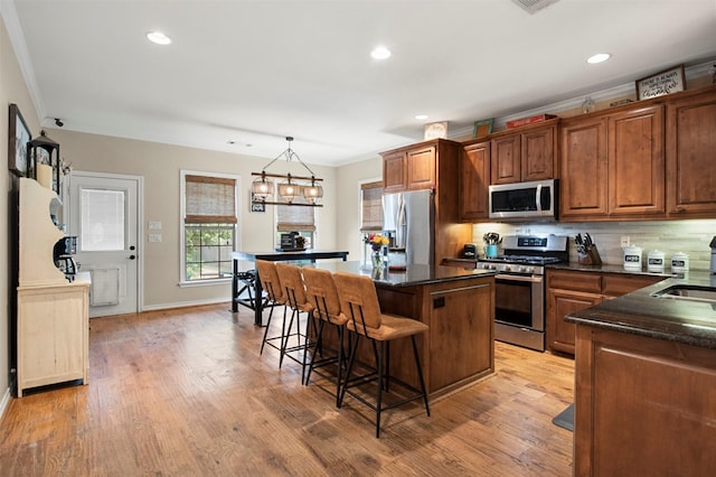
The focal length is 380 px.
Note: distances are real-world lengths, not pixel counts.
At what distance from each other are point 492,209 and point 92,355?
4554mm

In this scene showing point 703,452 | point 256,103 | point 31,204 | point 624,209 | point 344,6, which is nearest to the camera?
point 703,452

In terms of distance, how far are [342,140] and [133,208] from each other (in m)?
3.28

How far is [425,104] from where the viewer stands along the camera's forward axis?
423 cm

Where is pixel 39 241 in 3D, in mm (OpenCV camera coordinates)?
(-2442, 21, 2910)

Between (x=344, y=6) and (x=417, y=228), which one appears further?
(x=417, y=228)

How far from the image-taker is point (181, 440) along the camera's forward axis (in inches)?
88.3

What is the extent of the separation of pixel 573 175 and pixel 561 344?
169cm

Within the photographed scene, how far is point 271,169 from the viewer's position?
23.0 feet

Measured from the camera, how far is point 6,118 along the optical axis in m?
2.69

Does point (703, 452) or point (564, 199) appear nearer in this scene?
point (703, 452)

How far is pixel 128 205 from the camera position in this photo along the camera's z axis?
5566 mm

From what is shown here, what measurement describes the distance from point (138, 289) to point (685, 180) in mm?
6608

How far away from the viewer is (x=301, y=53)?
9.88ft

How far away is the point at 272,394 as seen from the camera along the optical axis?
2.86 m

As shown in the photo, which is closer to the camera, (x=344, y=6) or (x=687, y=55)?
(x=344, y=6)

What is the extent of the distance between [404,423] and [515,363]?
1626 mm

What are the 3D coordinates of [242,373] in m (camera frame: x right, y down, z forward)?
(-1.00, 1.17, 3.28)

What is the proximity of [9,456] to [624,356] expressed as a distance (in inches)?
120

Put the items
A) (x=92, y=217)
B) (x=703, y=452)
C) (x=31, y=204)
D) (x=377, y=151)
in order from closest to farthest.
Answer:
(x=703, y=452)
(x=31, y=204)
(x=92, y=217)
(x=377, y=151)

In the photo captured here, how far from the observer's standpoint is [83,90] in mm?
3830

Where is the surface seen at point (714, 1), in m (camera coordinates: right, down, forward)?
(2.21, -1.47, 2.35)

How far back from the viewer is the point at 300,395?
112 inches
